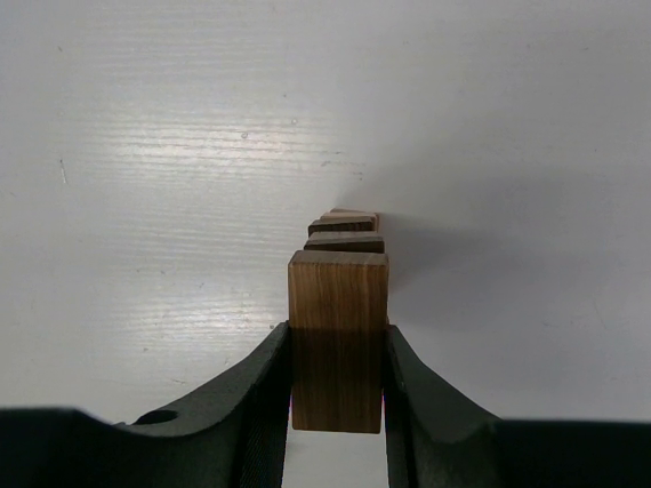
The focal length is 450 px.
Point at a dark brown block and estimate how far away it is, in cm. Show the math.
Location: (337, 288)
Opposite edges: (332, 430), (339, 252)
Size in the image = sqrt((339 - 332)^2 + (430 - 252)^2) = 178 px
Physical size ≈ 5.7 cm
Distance from the camera = focal length * physical size / size in the image = 450 * 5.7 / 178 = 14.4 cm
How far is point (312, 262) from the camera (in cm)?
13.7
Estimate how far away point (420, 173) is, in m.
0.272
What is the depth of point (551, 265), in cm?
28.2
